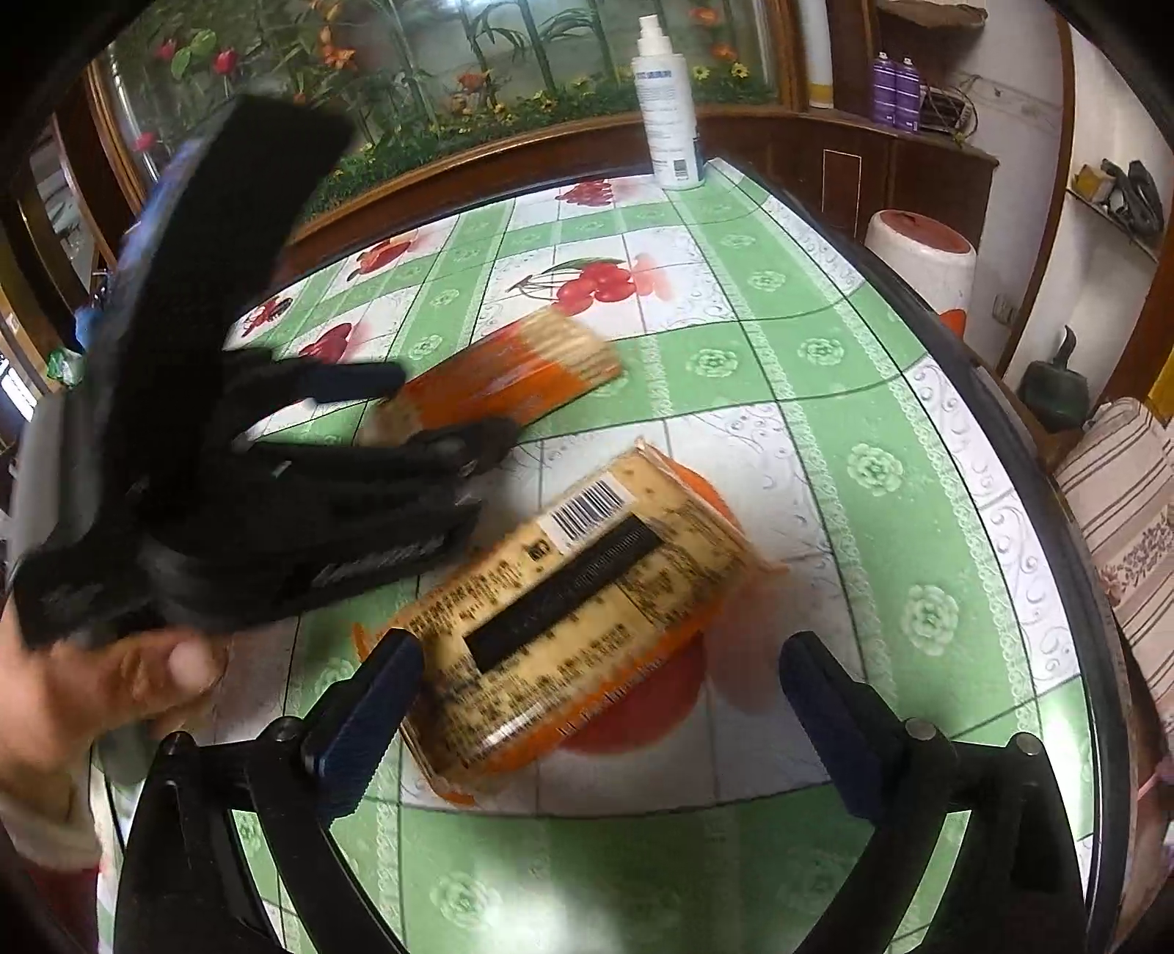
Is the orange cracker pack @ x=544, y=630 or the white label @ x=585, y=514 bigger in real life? The orange cracker pack
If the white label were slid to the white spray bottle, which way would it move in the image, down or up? Up
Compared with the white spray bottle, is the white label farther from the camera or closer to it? Closer
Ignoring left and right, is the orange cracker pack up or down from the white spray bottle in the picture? Down
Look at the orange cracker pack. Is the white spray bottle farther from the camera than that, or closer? Farther
